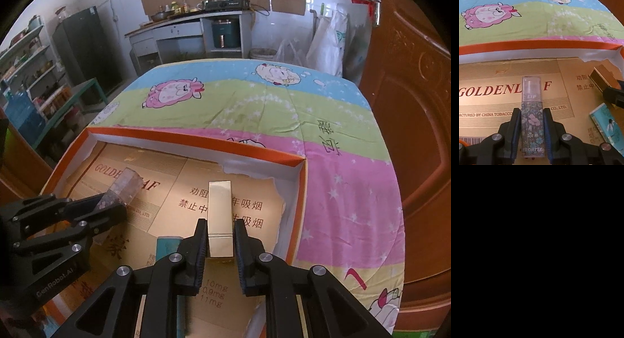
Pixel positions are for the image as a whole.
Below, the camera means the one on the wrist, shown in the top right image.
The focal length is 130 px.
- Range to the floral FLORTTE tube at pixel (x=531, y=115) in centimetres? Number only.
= 10.5
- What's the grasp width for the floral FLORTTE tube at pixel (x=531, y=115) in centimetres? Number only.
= 1.8
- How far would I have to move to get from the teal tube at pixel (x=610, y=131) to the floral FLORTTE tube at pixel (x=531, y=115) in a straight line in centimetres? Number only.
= 8.8
